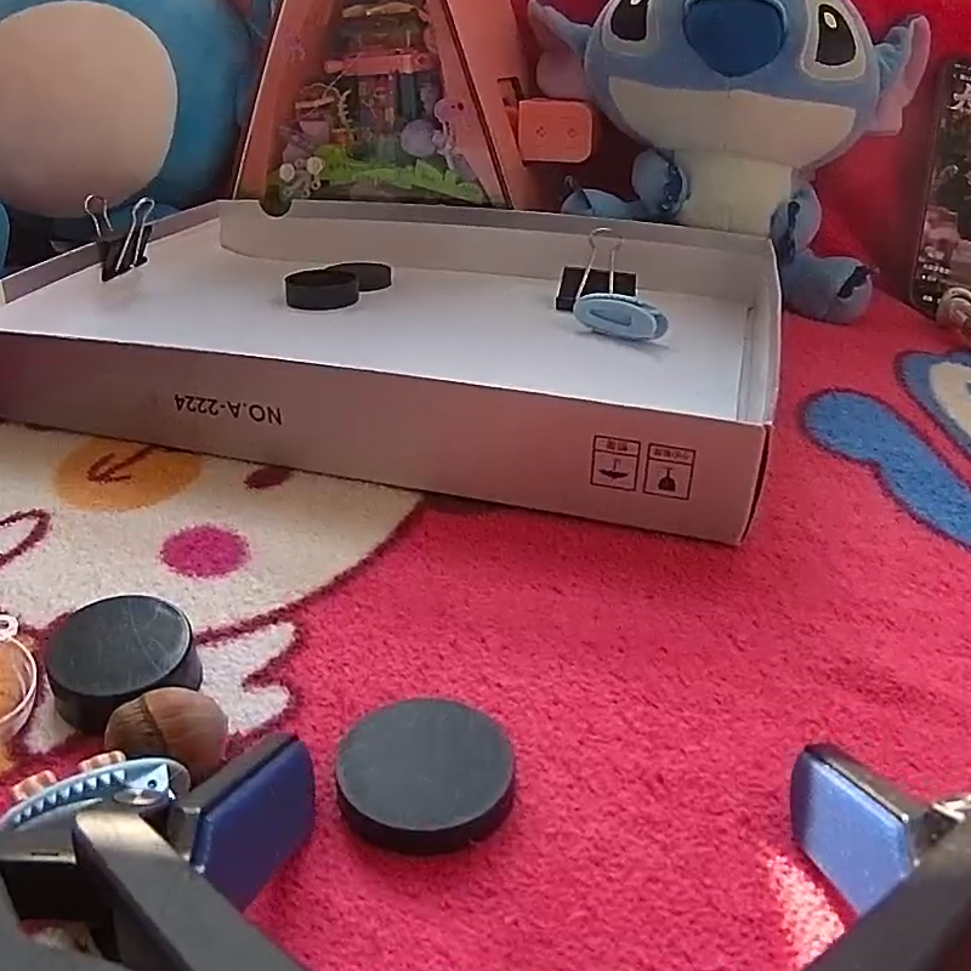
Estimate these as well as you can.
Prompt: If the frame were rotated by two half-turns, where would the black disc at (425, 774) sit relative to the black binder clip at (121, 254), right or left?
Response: right

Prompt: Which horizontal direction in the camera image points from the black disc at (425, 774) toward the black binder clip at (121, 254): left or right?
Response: left

